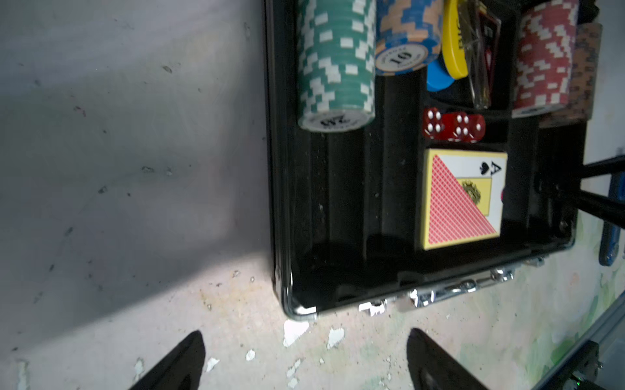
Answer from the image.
Q: Along the viewing direction, how far away is the spot at pixel (236,268)? Reply in plain English.
A: 130 mm.
Q: Tell me the distance from the viewpoint to the spot at pixel (86,34). Reply in plain English.
A: Approximately 95 mm.
Q: dist the spot at pixel (235,29) to the spot at pixel (235,25)? Reply in plain English.
A: Roughly 2 mm.
